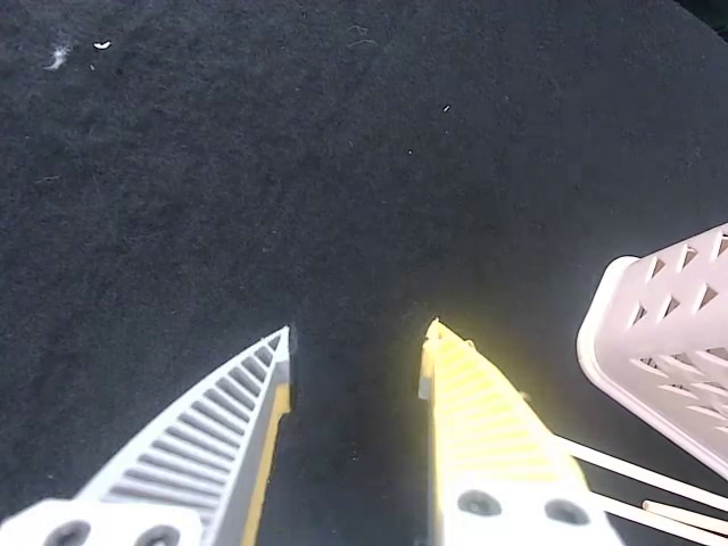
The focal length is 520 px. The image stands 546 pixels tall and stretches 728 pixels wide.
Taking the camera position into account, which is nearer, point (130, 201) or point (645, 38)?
point (130, 201)

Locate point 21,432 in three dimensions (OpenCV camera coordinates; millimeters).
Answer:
(-107, 54, 168)

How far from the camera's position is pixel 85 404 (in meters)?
0.18

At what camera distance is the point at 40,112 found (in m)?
0.20

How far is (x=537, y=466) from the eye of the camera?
85mm

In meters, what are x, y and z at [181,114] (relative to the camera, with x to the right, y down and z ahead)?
(-0.069, -0.062, 0.212)

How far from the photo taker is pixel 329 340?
203mm

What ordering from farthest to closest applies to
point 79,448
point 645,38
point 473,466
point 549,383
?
point 645,38, point 549,383, point 79,448, point 473,466

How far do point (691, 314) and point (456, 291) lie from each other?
0.08 metres

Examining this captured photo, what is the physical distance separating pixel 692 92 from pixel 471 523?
0.32m

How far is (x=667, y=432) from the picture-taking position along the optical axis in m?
0.23

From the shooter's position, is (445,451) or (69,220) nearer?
(445,451)

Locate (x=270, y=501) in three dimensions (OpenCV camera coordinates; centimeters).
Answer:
(-2.8, 8.3, 18.2)

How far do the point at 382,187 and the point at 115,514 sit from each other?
180 millimetres

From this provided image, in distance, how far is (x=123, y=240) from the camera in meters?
0.19

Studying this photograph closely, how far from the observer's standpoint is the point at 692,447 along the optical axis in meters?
0.22

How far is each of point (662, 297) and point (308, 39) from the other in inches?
7.34

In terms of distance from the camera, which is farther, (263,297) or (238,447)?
(263,297)

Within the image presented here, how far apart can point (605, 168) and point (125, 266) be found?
0.23m

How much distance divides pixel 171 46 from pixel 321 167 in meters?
0.08

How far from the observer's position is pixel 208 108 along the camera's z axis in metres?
0.22

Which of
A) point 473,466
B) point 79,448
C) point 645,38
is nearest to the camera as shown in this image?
point 473,466

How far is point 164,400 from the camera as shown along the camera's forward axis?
18.2 centimetres
